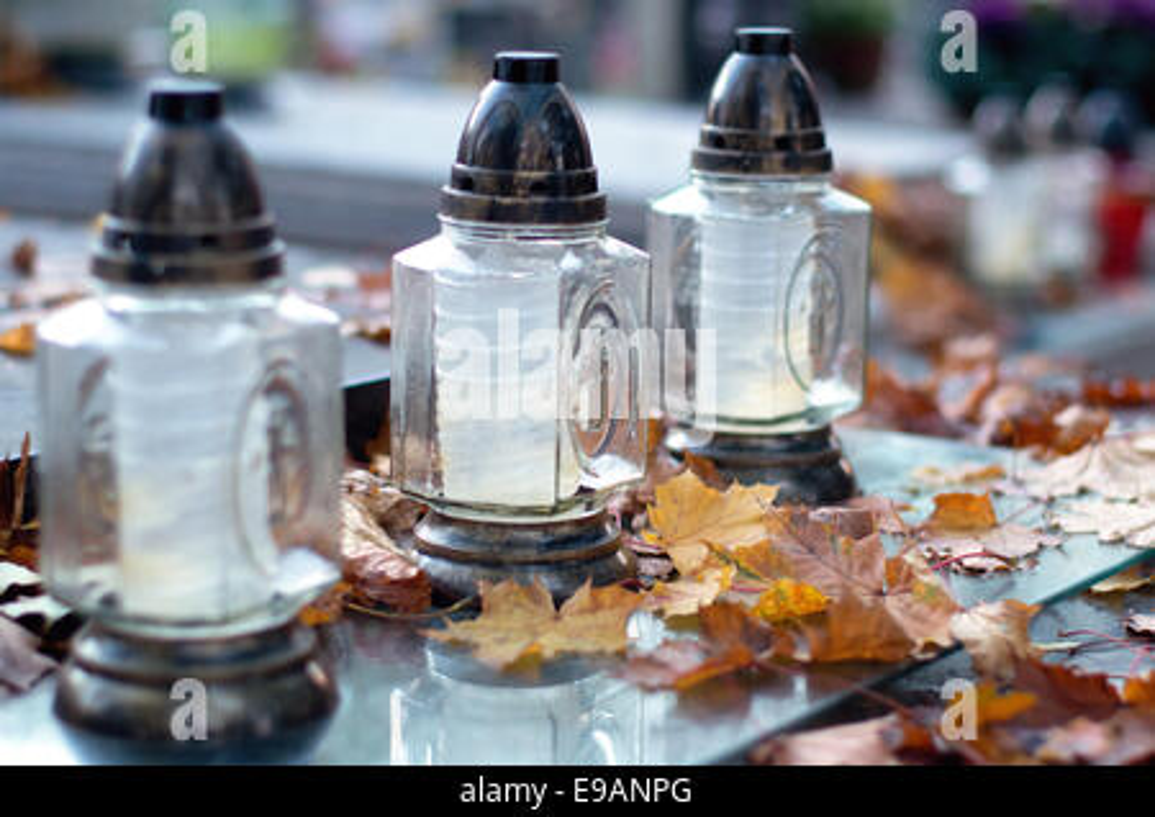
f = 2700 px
Input: Width across the glass grave lantern seen at column 191, row 450, please. Measure in centimetres.
Output: Roughly 11 cm.
Input: Depth estimate for the curled dry leaf seen at column 542, row 623, please. Measure in centimetres.
Output: The depth is 110 cm.
Input: what is distance of the lantern base seen at column 196, row 697 to the camera
Measure in centimetres.
Output: Looks like 98 cm.
Input: Do you know how wide the black plastic lantern cap seen at column 186, row 199 is? Measure in centimetres.
Output: 7 cm wide.
Input: Which spans more at its longest, the lantern base seen at column 196, row 697 or the glass grave lantern seen at column 191, row 450?
Output: The bigger one is the glass grave lantern.
Input: What's the z-distance of the glass grave lantern seen at column 191, row 450 from the camera? Measure in centimetres.
Output: 98 cm or so.
